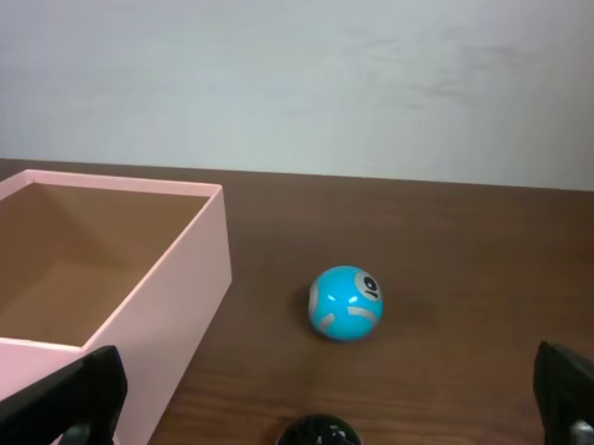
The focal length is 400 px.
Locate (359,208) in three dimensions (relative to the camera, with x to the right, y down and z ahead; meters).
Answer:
(0.084, -0.019, 0.530)

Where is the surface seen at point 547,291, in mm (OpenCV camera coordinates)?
(247, 68, 380)

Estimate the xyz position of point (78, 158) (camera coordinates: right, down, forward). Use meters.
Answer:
(-0.357, -0.105, 0.675)

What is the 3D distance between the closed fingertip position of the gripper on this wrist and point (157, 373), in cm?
19.8

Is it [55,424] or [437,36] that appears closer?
[55,424]

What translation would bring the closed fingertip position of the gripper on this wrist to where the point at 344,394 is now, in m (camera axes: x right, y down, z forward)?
(0.029, 0.088, 0.189)

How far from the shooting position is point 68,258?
1.361 ft

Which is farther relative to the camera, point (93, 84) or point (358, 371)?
point (93, 84)

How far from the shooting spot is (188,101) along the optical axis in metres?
0.60

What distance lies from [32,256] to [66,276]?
3.4 cm

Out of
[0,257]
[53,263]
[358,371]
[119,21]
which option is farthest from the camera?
[119,21]

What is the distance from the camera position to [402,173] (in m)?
0.61

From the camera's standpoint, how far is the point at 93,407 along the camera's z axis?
88 mm

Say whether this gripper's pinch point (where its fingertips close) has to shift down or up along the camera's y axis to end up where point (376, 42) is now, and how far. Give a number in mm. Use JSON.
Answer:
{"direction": "up", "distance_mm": 275}

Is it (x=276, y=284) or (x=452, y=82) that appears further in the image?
(x=452, y=82)

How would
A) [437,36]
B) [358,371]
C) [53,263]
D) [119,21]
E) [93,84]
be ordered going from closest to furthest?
[358,371] → [53,263] → [437,36] → [119,21] → [93,84]

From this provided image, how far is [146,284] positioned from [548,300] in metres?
0.35

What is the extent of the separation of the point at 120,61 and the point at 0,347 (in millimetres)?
505

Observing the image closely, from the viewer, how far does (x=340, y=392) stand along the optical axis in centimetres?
28.6

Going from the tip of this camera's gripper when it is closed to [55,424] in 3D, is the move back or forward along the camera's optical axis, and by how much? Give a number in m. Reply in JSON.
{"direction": "back", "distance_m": 0.018}

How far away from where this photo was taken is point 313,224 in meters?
0.49

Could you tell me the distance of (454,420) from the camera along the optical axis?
0.26m

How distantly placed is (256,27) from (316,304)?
405mm

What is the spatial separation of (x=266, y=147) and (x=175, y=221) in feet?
0.94

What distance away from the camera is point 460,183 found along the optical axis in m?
0.61

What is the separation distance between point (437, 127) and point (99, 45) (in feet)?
1.63

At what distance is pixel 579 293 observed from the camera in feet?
1.24
